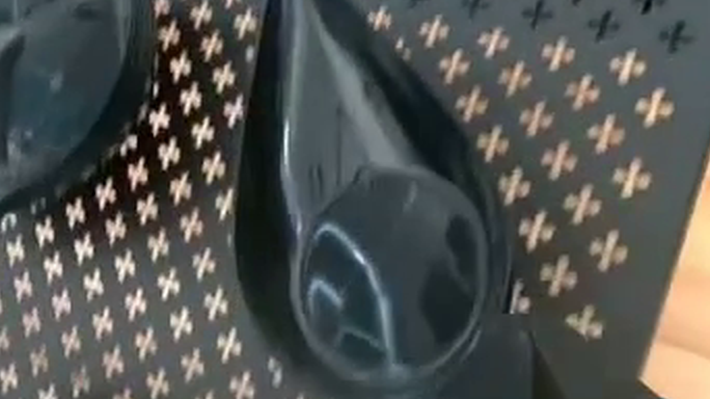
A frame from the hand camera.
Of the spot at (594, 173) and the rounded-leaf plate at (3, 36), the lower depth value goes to the spot at (594, 173).
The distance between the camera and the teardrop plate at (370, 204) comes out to 129 millimetres.
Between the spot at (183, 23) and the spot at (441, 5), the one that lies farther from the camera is the spot at (183, 23).
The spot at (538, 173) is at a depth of 144 millimetres.
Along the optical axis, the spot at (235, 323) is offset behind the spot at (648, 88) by 34 millimetres.
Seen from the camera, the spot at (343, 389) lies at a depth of 153 millimetres.
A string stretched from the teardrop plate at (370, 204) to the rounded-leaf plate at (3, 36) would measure 113 millimetres.
